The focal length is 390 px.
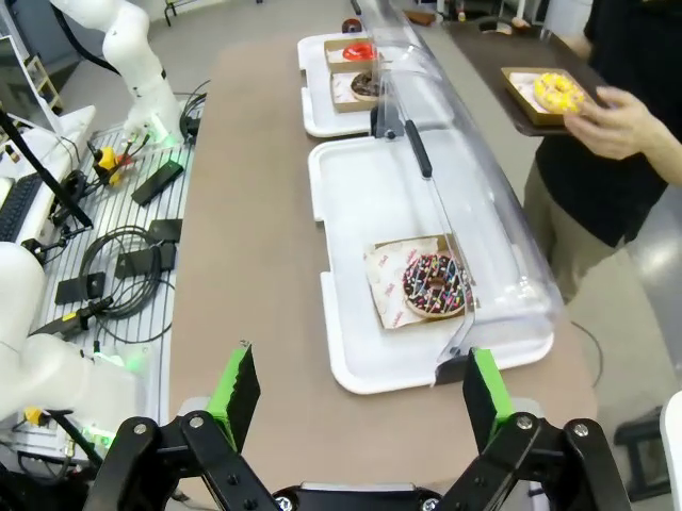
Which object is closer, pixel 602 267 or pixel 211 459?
pixel 211 459

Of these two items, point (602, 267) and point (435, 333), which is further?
point (602, 267)

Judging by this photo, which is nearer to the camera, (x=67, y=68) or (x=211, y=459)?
(x=211, y=459)

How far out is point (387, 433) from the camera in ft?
1.489

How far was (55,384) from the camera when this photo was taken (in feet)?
1.352

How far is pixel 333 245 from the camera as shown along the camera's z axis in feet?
1.953

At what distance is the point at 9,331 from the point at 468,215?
55.7 centimetres

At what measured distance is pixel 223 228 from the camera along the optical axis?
645 millimetres

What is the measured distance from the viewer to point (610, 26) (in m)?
0.473

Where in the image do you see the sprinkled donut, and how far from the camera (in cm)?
(432, 283), 51.6 cm

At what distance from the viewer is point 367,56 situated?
33.52 inches

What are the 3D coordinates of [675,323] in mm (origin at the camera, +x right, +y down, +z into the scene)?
(1612, 287, 1364)

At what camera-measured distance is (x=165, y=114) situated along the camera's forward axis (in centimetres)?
96.8

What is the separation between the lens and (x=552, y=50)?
0.585m

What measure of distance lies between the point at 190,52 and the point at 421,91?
120.23 inches

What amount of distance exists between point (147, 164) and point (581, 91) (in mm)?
1049

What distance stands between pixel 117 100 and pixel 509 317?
3.084 meters

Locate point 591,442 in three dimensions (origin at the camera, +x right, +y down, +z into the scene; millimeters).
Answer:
(65, 47, 79)
